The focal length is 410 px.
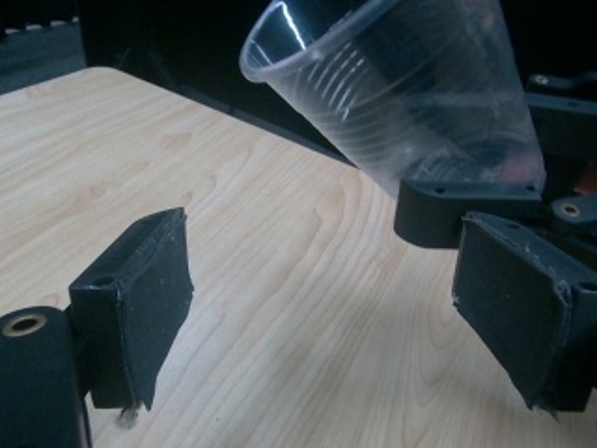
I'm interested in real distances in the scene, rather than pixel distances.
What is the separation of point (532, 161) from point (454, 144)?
37 mm

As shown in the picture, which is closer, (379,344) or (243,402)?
(243,402)

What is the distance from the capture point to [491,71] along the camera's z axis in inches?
4.21

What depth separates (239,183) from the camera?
0.365 metres

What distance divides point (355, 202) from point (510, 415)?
7.96 inches

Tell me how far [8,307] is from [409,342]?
0.822 ft

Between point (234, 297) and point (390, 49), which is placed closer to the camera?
point (390, 49)

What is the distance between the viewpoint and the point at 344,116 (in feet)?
0.346

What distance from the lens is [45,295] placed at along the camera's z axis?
243 millimetres

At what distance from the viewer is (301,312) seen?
0.889ft

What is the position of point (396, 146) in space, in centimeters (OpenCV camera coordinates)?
(2.7, -2.2, 11.4)

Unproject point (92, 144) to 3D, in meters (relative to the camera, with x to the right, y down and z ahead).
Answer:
(-0.193, -0.074, 0.370)

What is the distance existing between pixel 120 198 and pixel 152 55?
118.0 cm

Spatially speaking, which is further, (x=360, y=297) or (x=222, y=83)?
(x=222, y=83)

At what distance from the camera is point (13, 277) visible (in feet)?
0.819

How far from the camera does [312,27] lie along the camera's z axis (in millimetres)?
133

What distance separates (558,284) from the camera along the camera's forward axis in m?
0.070

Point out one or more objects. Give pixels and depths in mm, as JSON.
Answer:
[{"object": "cup", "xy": [394, 92], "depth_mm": 99}]
